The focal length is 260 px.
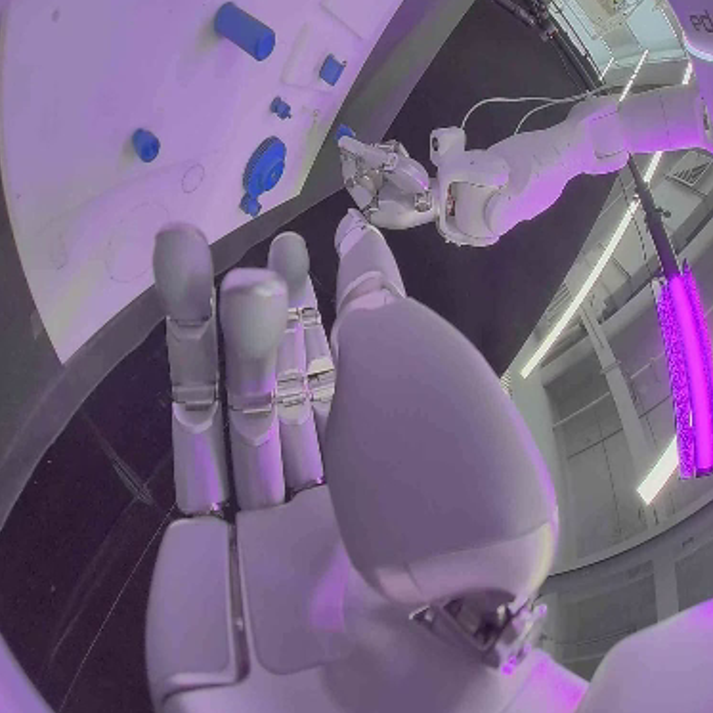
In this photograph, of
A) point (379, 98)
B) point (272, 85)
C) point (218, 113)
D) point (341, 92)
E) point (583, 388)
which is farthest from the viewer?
point (583, 388)

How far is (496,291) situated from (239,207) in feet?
3.67

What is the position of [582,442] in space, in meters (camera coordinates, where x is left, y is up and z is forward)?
(-2.241, -0.756, 1.935)

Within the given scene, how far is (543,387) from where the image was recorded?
2197 millimetres

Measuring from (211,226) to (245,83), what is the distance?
132 millimetres

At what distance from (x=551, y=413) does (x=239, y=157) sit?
2927 mm

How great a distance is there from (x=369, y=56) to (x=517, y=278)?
106.1 centimetres

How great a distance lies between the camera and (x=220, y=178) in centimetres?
20.2

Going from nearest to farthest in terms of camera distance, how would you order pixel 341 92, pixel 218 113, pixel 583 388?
pixel 218 113 → pixel 341 92 → pixel 583 388

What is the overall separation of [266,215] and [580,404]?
296.2 cm

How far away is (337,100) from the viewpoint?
0.29 metres

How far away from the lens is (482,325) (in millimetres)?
1140

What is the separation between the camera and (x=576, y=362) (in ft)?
6.51

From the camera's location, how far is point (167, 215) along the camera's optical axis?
16.7 centimetres

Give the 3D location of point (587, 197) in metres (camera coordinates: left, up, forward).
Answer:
(-1.143, 0.603, 0.845)

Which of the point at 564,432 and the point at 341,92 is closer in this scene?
the point at 341,92

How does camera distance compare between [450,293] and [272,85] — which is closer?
[272,85]

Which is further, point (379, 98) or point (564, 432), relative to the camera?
point (564, 432)

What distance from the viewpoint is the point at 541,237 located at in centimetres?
94.4

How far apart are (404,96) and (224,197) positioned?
1.886 feet

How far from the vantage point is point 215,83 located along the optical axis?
4.43 inches

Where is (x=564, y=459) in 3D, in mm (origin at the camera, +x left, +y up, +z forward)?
(-2123, -911, 2059)

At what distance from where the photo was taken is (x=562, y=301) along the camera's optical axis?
2.56 metres
